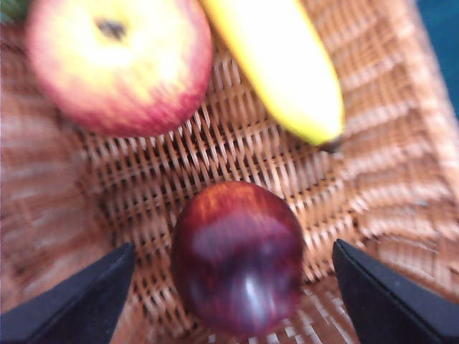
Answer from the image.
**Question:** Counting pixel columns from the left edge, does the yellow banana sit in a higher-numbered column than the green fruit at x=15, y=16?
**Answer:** yes

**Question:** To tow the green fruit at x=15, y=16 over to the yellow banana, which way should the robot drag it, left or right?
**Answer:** right

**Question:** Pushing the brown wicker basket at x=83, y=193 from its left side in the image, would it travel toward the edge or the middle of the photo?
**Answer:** the middle

